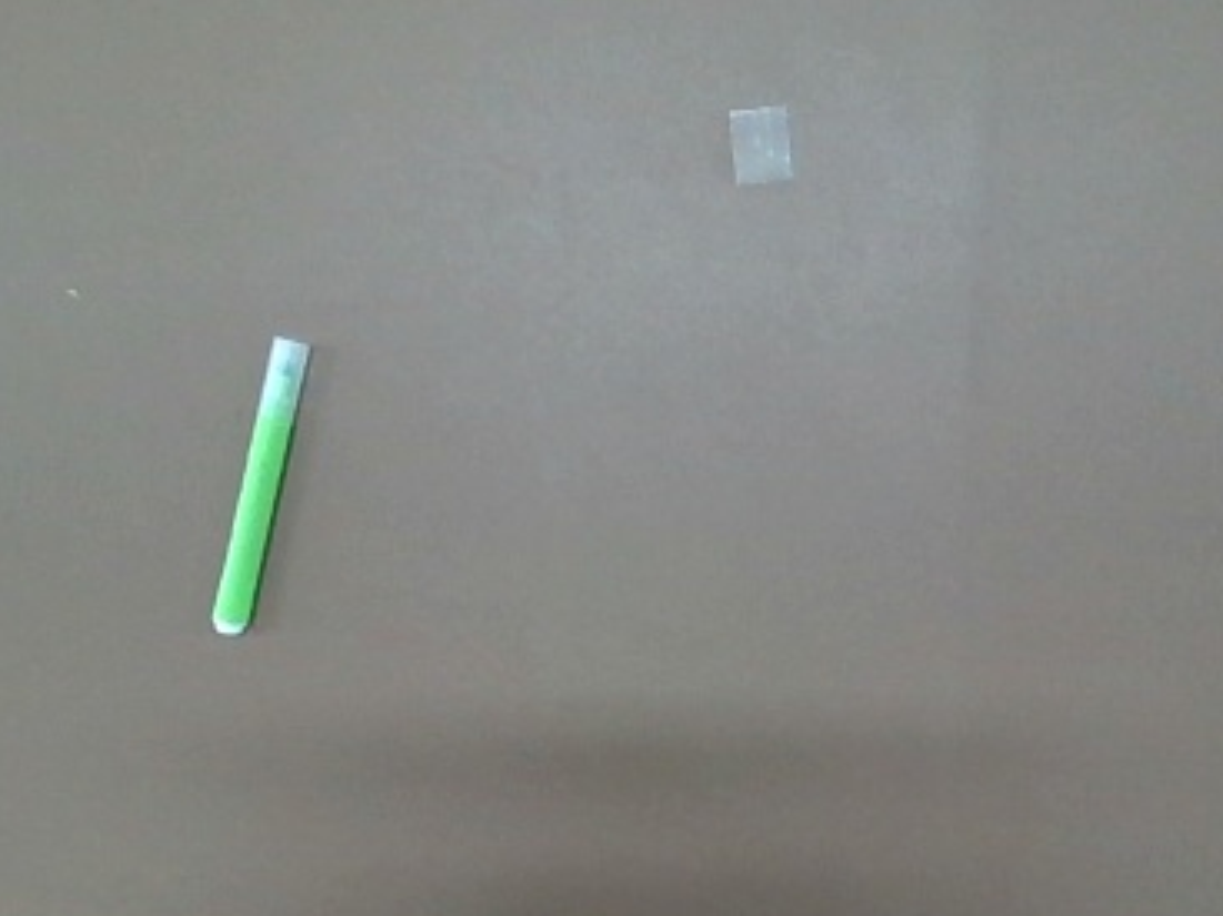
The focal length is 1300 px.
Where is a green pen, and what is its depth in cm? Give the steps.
Location: (294, 358)
Edge pixels: (228, 635), (292, 342)
Apparent size = √((292 − 228)² + (635 − 342)²) = 300 px
Physical size ≈ 13.1 cm
Depth = focal length × physical size / apparent size = 1300 × 13.1 / 300 = 56.8 cm
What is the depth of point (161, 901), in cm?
59.6
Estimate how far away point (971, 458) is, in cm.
55.5
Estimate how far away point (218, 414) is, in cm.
56.0
